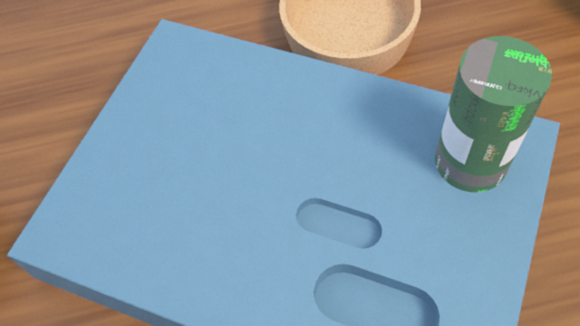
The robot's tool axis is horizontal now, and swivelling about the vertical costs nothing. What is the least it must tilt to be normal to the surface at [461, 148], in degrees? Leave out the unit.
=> 0
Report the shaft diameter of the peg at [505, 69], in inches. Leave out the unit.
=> 1.3
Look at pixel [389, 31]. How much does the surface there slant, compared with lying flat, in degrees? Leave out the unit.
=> 0
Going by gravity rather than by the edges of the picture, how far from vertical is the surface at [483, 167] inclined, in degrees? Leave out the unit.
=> 0
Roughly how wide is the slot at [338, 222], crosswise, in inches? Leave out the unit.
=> 0.7
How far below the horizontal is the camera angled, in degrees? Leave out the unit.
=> 59
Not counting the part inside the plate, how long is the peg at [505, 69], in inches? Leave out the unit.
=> 2.6
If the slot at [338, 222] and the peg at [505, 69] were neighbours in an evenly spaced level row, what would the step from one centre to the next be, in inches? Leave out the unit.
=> 2.7
